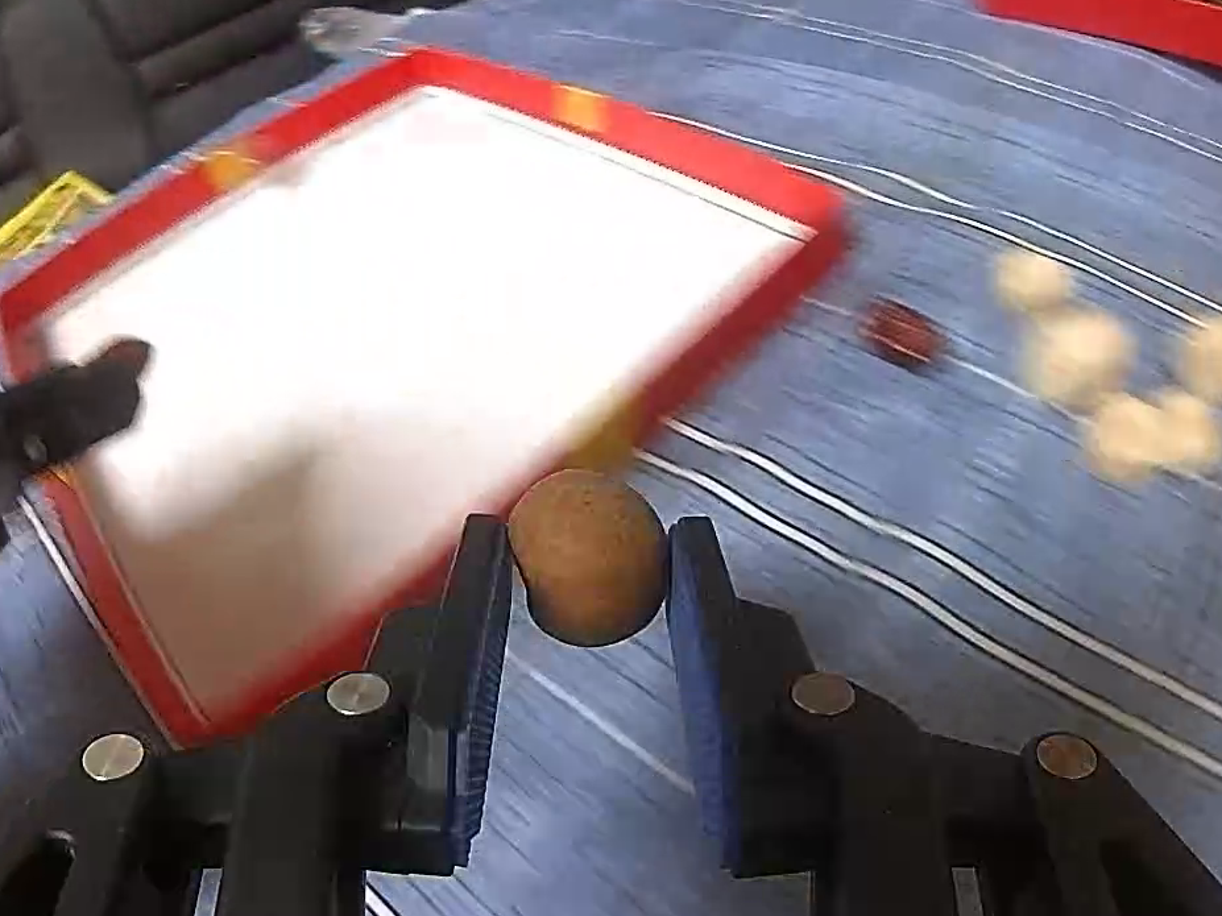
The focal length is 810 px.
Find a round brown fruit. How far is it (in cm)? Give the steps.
Pixel: (589, 546)
Opposite edges: (567, 471), (617, 640)
Size in pixels = √((617 − 567)² + (640 − 471)²) = 176 px
True size ≈ 2.5 cm
Depth = focal length × true size / size in pixels = 810 × 2.5 / 176 = 11.5 cm
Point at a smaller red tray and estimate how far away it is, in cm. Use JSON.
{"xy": [1123, 4], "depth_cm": 36.1}
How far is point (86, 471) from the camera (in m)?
0.26
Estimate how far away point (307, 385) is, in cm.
26.8
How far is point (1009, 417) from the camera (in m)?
0.22
